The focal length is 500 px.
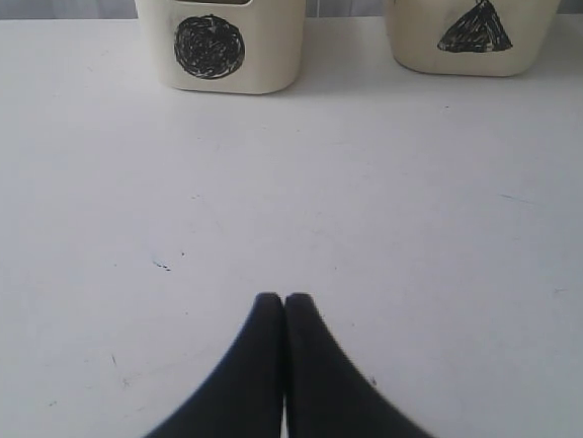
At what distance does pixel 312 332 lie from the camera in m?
0.097

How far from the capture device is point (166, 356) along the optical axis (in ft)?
0.915

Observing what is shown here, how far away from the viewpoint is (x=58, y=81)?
0.514 meters

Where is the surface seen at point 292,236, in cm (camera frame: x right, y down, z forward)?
(0.0, 1.2, 35.1)

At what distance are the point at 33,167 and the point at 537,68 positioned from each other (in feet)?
1.729

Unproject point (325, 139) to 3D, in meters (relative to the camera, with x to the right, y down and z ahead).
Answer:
(0.031, -0.072, 0.447)

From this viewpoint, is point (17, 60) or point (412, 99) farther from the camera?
point (17, 60)

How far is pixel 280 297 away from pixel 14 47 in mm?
486

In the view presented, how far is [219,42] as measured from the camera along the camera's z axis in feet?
1.485

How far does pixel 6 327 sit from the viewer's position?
28.9 centimetres

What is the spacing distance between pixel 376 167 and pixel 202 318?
0.652 ft

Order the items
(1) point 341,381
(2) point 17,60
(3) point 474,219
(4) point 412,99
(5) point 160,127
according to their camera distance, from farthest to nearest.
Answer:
(2) point 17,60, (4) point 412,99, (5) point 160,127, (3) point 474,219, (1) point 341,381

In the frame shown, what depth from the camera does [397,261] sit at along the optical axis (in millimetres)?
339

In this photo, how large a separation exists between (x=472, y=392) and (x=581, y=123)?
0.330 m

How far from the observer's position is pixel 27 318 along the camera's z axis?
0.966ft

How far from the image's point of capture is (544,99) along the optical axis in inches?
20.13

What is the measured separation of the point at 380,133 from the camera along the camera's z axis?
1.497ft

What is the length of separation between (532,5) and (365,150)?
0.208 m

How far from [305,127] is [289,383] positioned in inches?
15.24

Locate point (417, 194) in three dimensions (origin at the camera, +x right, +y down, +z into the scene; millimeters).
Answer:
(98, -20, 393)

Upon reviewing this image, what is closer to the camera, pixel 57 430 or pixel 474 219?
pixel 57 430

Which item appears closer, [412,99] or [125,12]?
[412,99]

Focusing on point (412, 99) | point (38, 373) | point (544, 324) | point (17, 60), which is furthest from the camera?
point (17, 60)
